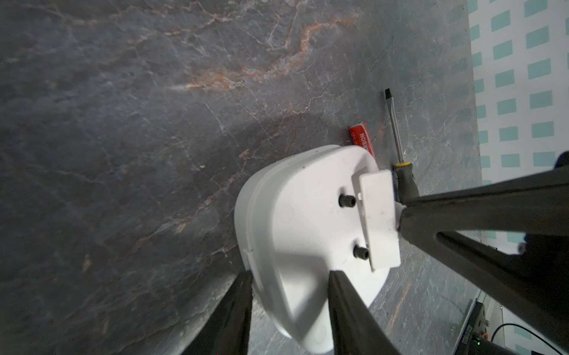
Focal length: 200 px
the red battery distance from viewpoint	16.6 cm
Euclidean distance to the black-and-yellow screwdriver from fingertips	16.9 cm
the red battery in-plane TCP correction	right by 6.1 cm and up by 3.8 cm
